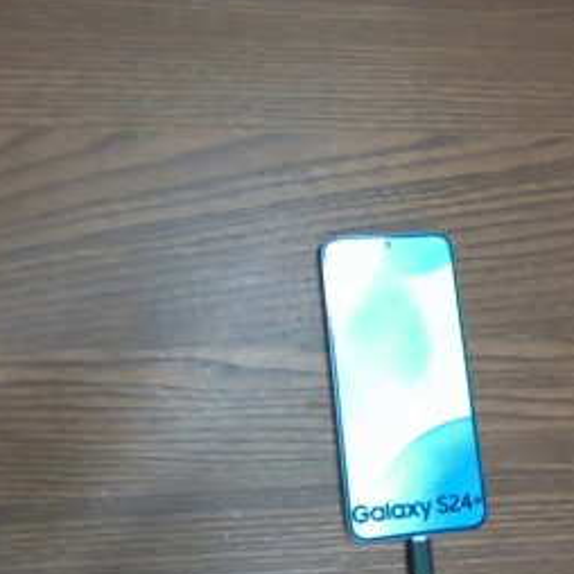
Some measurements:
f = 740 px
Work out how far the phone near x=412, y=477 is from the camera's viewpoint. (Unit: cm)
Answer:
38.0 cm
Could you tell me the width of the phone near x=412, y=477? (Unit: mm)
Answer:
72 mm
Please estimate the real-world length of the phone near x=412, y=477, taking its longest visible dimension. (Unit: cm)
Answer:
15.7 cm
